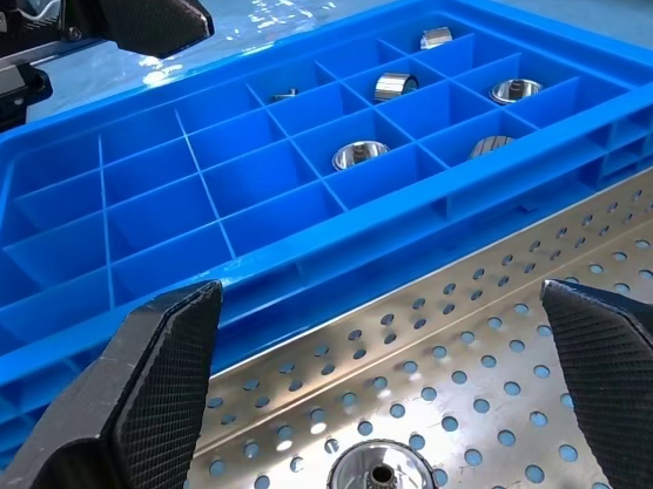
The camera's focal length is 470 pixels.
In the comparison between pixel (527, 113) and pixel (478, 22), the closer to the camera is pixel (527, 113).
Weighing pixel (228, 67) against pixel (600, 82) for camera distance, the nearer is pixel (600, 82).
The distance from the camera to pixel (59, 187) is 28.6 cm.
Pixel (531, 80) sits 29.4 cm from the camera.
